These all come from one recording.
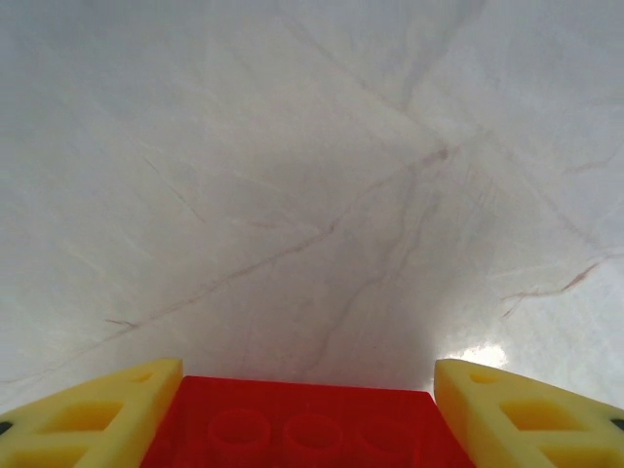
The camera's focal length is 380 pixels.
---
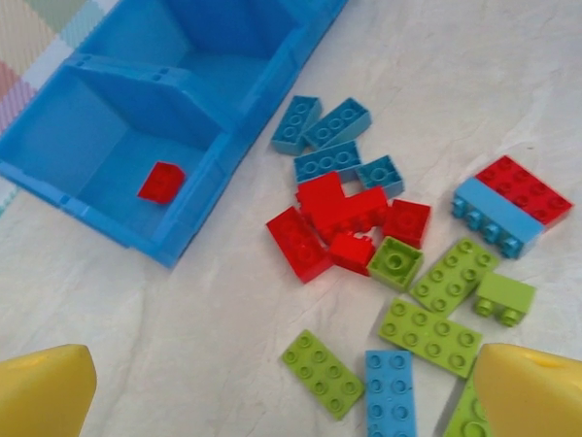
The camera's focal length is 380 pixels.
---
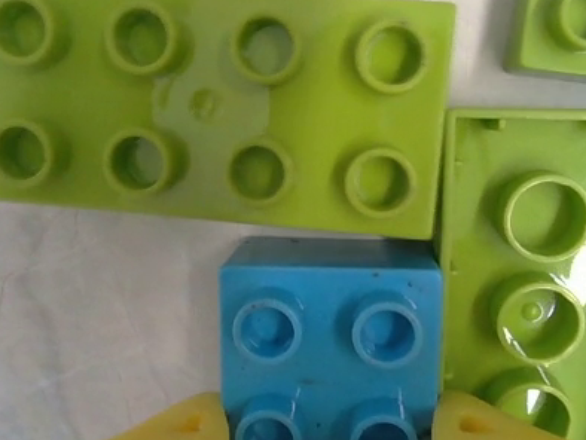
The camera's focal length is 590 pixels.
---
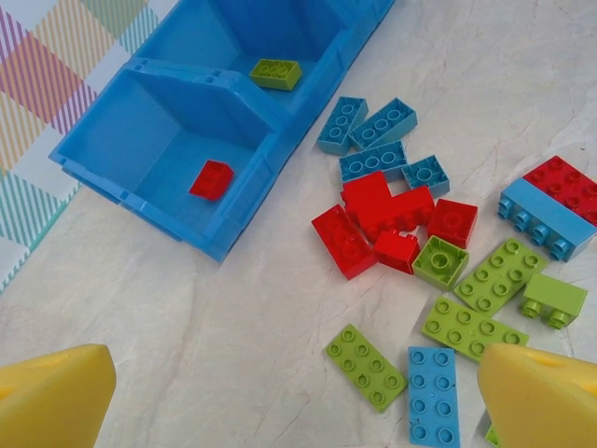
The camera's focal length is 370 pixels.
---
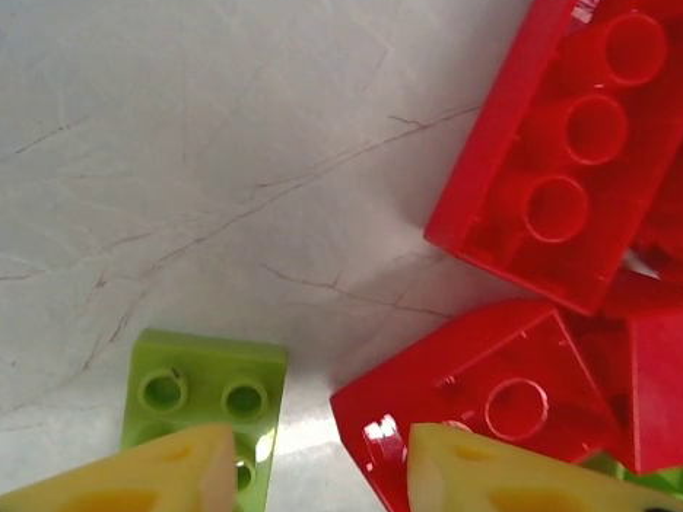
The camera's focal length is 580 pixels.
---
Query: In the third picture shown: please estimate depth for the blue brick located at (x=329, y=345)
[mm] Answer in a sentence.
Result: I'd estimate 82 mm.
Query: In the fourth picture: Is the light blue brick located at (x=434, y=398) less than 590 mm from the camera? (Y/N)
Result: Y
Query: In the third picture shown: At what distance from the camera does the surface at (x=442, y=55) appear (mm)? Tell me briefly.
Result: Approximately 74 mm.
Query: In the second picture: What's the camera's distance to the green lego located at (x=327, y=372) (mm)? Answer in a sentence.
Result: I'd say 282 mm.
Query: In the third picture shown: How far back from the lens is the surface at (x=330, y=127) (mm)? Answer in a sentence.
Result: I'd say 77 mm.
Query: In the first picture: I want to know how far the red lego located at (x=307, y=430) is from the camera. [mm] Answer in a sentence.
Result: I'd estimate 79 mm.
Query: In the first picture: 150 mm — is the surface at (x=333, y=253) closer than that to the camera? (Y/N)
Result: Y
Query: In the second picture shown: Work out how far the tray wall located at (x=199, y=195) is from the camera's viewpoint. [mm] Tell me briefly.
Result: Looks like 365 mm.
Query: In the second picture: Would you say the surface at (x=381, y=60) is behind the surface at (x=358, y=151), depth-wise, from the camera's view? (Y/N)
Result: Y
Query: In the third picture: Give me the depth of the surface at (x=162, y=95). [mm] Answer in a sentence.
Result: The depth is 79 mm.
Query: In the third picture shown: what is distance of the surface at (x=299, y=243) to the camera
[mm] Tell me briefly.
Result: Roughly 95 mm.
